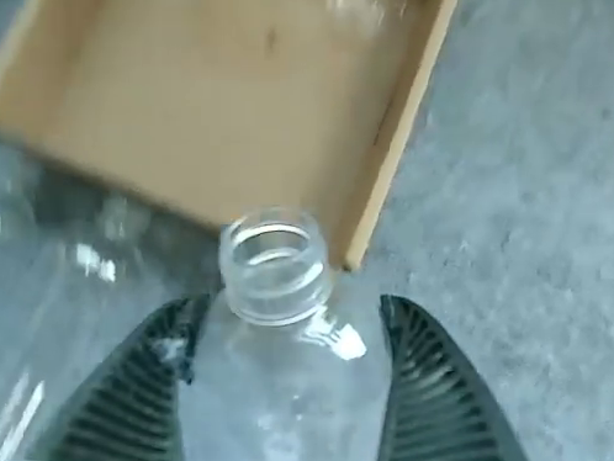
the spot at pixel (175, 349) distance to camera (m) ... 0.105
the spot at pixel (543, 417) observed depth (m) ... 0.241
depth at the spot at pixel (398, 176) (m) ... 0.255
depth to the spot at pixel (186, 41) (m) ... 0.255
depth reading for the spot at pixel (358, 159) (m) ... 0.253
